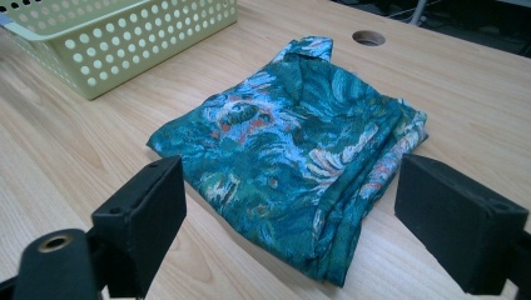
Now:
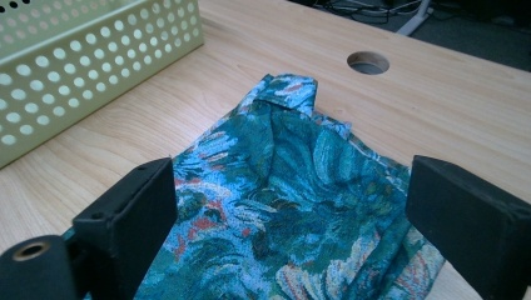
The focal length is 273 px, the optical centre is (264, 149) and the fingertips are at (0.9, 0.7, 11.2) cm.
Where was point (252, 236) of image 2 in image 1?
[291, 130]
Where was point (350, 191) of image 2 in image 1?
[357, 105]
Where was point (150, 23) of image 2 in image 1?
[195, 2]
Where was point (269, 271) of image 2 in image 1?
[304, 152]
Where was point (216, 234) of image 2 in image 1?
[266, 130]
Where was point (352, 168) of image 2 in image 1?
[359, 90]
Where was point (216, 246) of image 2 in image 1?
[266, 138]
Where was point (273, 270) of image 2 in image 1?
[307, 151]
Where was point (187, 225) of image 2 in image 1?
[246, 124]
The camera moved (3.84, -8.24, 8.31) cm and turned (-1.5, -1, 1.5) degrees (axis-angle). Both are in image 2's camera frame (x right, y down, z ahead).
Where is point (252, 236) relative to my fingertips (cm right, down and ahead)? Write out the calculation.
Same point in image 1: (291, 130)
Lens distortion: small
Corrected for the turn = (291, 130) rotated by (1.5, 1, -1.5) degrees = (295, 122)
Disparity in y = 122 - 236 = -114 px
Pixels from centre = 122 - 149 = -27 px
Depth = (focal length * move down - pixels from centre * move ahead) / disparity = (273 * (-8.24) - (-27) * 8.31) / (-114) = (-2249.52 - (-224.37)) / (-114) = -2025.15 / (-114) = 17.8 cm
Right of the camera = (x - centre x) * depth / focal length = (252 - 264) * 17.8 / 273 = -0.8 cm
Down from the camera = (y - centre y) * depth / focal length = (236 - 149) * 17.8 / 273 = 5.7 cm
Offset = (right, down, depth) - fingertips = (-0.8, 5.7, 17.8) - (0.9, 0.7, 11.2) = (-1.7, 5.0, 6.6) cm
Between the fingers? no
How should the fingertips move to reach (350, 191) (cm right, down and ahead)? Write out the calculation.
Same point in image 1: (357, 105)
Lens distortion: small
Corrected for the turn = (357, 105) rotated by (1.5, 1, -1.5) degrees = (362, 95)
Disparity in y = 95 - 191 = -96 px
Pixels from centre = 95 - 149 = -54 px
Depth = (focal length * move down - pixels from centre * move ahead) / disparity = (273 * (-8.24) - (-54) * 8.31) / (-96) = (-2249.52 - (-448.74)) / (-96) = -1800.78 / (-96) = 18.8 cm
Right of the camera = (x - centre x) * depth / focal length = (350 - 264) * 18.8 / 273 = 5.9 cm
Down from the camera = (y - centre y) * depth / focal length = (191 - 149) * 18.8 / 273 = 2.9 cm
Offset = (right, down, depth) - fingertips = (5.9, 2.9, 18.8) - (0.9, 0.7, 11.2) = (5.0, 2.2, 7.6) cm
Between the fingers? no
